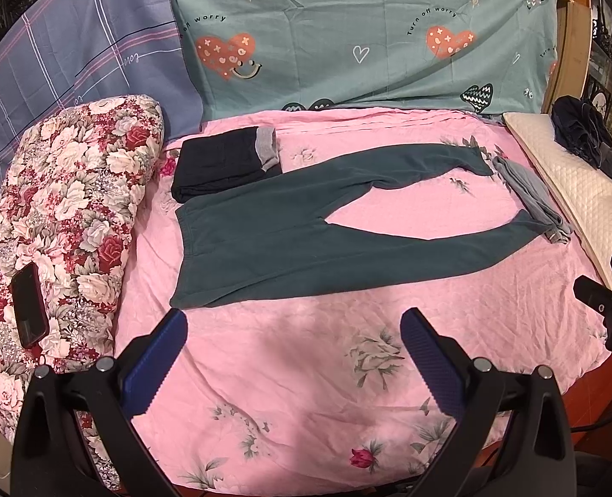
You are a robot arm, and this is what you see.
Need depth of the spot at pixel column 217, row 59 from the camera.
Close to 50.2 cm.

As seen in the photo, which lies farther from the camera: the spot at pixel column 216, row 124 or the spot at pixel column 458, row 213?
It would be the spot at pixel column 216, row 124.

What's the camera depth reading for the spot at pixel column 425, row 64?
Depth: 51.5 cm.

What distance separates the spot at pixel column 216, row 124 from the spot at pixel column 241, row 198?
Straight line: 28.5 cm.

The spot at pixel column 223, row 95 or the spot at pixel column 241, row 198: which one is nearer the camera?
That would be the spot at pixel column 241, row 198.

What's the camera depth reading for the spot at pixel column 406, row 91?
About 59.5 cm.

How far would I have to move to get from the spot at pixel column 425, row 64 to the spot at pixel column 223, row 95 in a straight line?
It comes to 56.6 cm.

